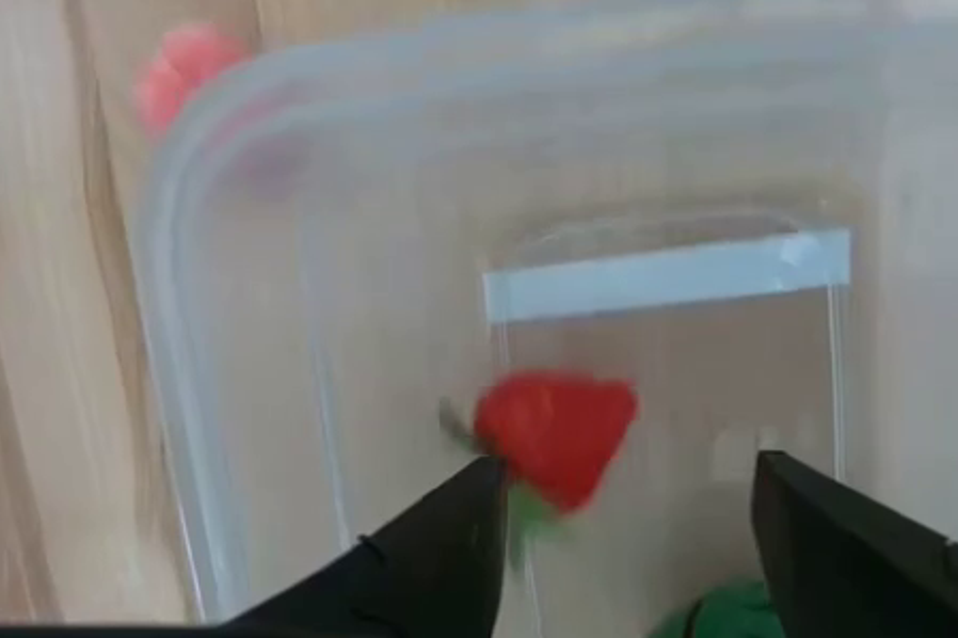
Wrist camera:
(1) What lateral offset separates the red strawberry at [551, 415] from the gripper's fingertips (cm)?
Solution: 1.3cm left.
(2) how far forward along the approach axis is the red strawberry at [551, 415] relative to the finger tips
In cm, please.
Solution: 4.7cm.
